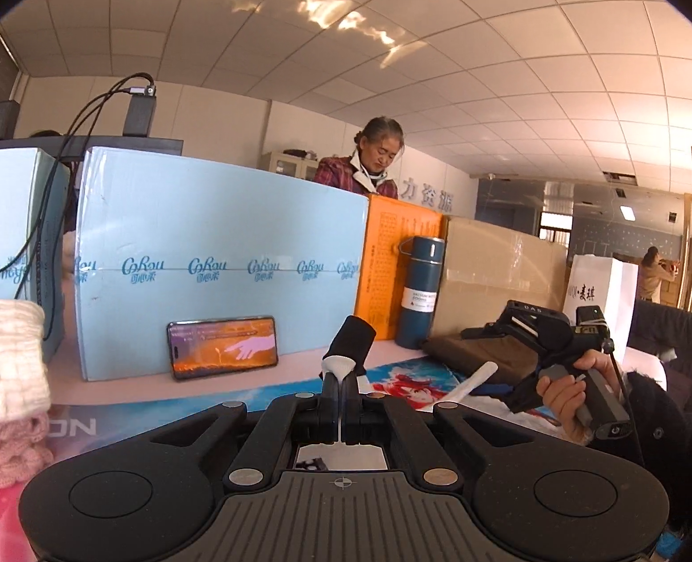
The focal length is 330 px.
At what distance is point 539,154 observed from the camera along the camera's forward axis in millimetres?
3961

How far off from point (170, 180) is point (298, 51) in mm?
3040

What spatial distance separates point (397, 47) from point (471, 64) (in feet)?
2.18

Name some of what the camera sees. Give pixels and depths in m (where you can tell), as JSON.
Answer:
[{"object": "white garment", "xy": [339, 365]}, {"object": "woman", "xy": [371, 166]}, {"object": "printed mat", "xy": [405, 386], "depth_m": 0.457}]

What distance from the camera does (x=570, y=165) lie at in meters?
3.90

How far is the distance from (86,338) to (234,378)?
0.20 m

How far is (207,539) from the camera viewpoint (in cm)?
3.8

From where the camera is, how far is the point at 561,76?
1.99m

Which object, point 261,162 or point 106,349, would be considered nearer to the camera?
point 106,349

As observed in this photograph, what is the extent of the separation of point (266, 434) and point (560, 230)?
6287 mm

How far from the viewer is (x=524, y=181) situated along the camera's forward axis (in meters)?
5.23

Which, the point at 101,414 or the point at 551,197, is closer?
the point at 101,414

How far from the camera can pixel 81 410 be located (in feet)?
0.80

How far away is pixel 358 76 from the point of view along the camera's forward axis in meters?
3.03

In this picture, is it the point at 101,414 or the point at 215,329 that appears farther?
the point at 215,329

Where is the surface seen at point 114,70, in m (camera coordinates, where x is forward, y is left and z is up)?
(2.526, 2.623, 2.467)

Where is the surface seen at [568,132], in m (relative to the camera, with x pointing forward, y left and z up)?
(2.965, -2.587, 1.784)

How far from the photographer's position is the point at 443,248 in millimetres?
628
